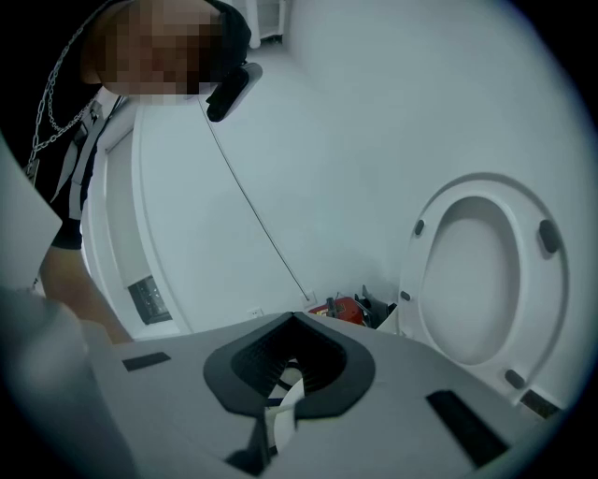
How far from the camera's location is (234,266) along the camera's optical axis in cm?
75.6

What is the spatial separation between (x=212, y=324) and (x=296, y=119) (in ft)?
4.70

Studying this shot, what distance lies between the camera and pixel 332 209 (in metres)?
0.79

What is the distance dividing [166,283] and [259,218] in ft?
2.52

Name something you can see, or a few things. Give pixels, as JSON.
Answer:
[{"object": "raised seat", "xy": [485, 272]}]

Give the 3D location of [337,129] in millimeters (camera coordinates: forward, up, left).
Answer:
(763, 764, -268)

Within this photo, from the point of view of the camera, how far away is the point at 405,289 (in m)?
0.33

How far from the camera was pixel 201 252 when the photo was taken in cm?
73.5

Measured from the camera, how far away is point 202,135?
27.27 inches

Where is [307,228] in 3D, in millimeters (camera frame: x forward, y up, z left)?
(782, 93, -60)

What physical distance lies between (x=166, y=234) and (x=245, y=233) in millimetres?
542

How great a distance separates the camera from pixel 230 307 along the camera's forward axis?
2.517 feet

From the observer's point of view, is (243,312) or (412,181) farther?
(243,312)

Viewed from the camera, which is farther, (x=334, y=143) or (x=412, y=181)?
(x=334, y=143)

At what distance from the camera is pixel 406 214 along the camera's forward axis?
0.59m

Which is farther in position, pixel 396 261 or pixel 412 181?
pixel 396 261

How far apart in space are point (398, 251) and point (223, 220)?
100.2 centimetres

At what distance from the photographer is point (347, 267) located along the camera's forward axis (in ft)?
2.67
